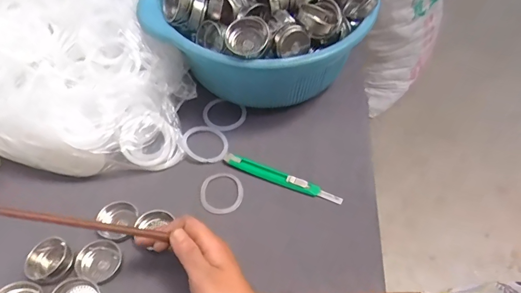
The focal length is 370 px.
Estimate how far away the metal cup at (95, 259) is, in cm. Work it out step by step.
Edges: (74, 261), (122, 261)
True size parallel to the image plane: about 5.0 cm
Size in the image = 122 - 74 = 48 px
Depth = focal length * true size / size in the image = 370 * 5.0 / 48 = 38.5 cm
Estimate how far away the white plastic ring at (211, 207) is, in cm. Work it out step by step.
Edges: (199, 193), (243, 193)
True size parallel to the image plane: about 5.3 cm
Size in the image = 243 - 199 = 44 px
Depth = focal length * true size / size in the image = 370 * 5.3 / 44 = 44.6 cm
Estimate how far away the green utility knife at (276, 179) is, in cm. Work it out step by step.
Edges: (224, 157), (342, 202)
True size parallel to the image plane: about 15.5 cm
Size in the image = sqrt((342 - 224)^2 + (202 - 157)^2) = 126 px
Depth = focal length * true size / size in the image = 370 * 15.5 / 126 = 45.5 cm
